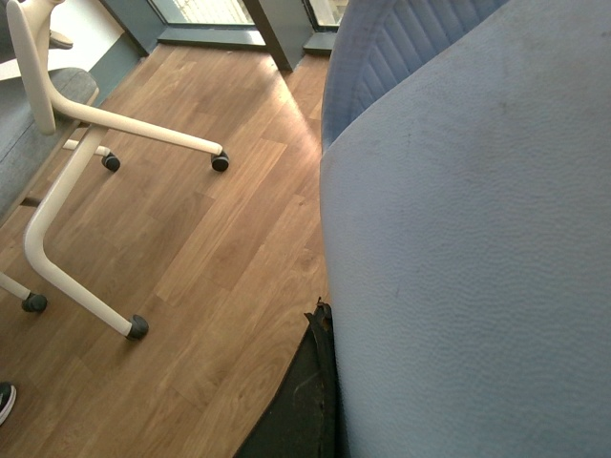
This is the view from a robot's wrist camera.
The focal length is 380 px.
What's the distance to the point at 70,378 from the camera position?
About 34.1 in

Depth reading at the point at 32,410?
About 33.7 in

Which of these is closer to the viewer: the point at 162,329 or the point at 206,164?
The point at 162,329

